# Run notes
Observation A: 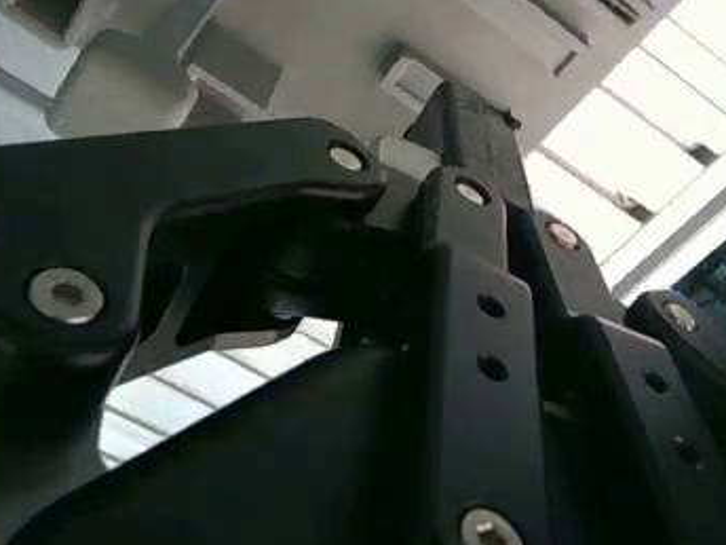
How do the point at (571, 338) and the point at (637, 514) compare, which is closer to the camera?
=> The point at (637, 514)
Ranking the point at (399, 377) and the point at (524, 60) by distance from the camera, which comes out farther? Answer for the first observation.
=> The point at (524, 60)
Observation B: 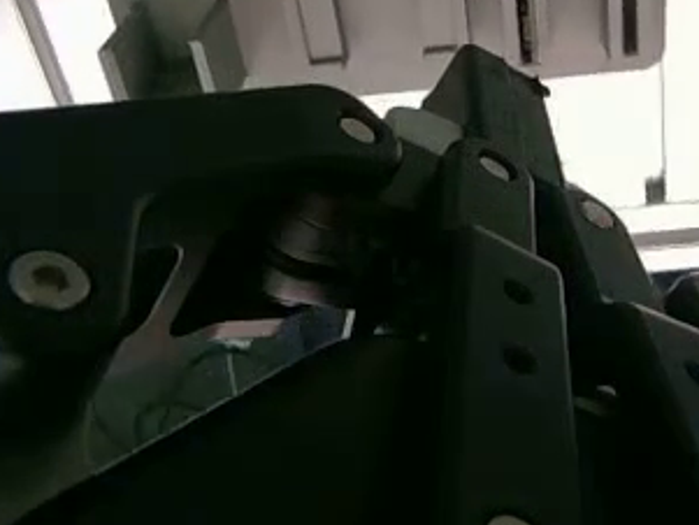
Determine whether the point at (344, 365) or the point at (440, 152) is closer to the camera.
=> The point at (344, 365)
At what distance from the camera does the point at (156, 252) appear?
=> 100 mm
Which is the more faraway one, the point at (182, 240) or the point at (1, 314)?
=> The point at (182, 240)
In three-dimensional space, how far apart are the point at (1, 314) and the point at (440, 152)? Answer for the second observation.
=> 71 mm
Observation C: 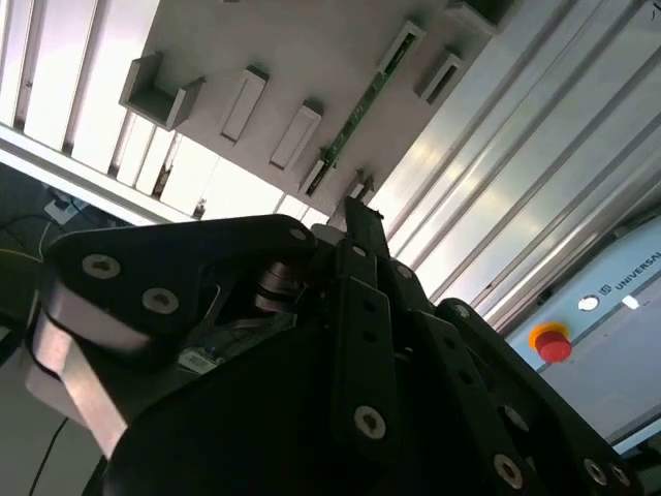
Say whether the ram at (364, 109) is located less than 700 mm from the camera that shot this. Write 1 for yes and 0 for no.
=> 1
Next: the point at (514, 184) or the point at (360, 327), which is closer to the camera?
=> The point at (360, 327)
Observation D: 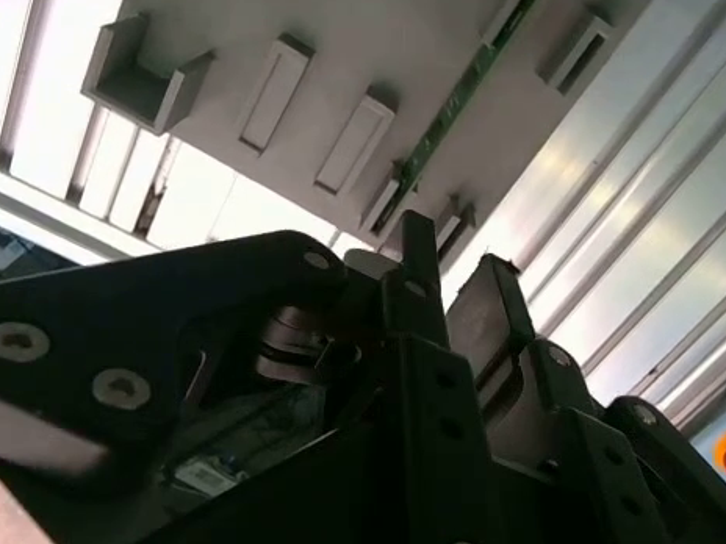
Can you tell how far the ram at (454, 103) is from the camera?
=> 303 mm
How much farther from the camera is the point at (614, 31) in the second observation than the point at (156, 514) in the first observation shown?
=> 240 mm
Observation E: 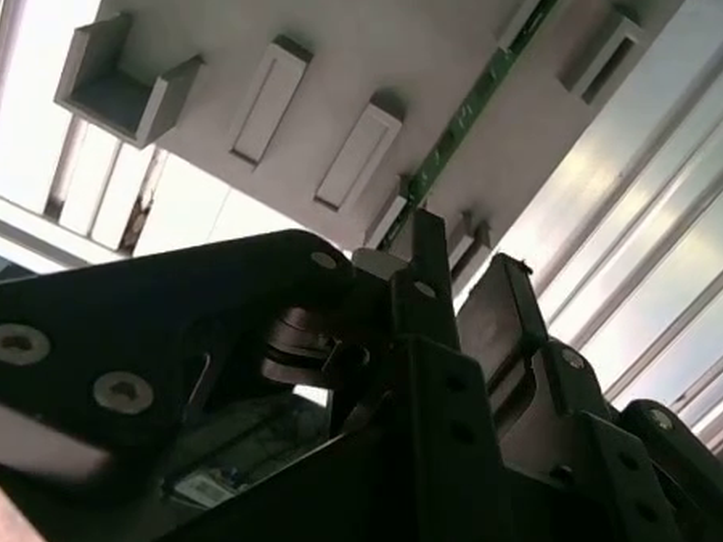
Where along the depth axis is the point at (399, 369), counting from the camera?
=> 94 mm
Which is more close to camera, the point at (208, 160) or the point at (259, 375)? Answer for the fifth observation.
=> The point at (259, 375)
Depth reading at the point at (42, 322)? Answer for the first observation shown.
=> 73 mm
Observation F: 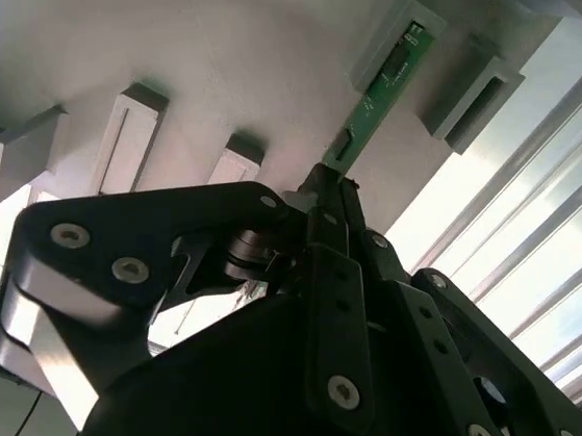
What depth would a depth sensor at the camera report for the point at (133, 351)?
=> 73 mm
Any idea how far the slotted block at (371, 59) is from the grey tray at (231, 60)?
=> 57 mm
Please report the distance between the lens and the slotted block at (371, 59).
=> 147 mm
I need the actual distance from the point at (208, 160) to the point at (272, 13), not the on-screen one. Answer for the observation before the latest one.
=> 75 mm
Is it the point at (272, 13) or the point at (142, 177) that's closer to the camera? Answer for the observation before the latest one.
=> The point at (272, 13)
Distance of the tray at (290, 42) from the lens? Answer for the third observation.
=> 288 mm
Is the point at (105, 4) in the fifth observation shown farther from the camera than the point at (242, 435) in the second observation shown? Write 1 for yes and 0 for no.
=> 1
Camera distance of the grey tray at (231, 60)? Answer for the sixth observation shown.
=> 167 mm
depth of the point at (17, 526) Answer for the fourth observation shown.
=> 67 mm
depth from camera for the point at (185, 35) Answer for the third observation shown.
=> 288 mm
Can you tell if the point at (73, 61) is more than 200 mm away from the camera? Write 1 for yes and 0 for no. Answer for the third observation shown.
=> 1
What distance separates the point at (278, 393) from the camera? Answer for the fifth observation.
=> 109 mm
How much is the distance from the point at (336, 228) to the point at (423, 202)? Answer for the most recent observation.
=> 99 mm
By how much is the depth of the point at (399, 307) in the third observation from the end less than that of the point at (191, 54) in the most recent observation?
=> 55 mm
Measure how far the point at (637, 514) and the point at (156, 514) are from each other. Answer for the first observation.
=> 44 mm
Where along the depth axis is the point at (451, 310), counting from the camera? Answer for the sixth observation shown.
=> 114 mm
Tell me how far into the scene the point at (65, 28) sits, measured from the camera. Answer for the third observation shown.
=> 295 mm
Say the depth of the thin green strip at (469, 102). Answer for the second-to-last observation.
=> 282 mm
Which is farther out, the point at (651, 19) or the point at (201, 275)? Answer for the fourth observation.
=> The point at (651, 19)
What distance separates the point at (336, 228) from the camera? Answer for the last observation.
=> 122 mm
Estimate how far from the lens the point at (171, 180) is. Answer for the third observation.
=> 354 mm
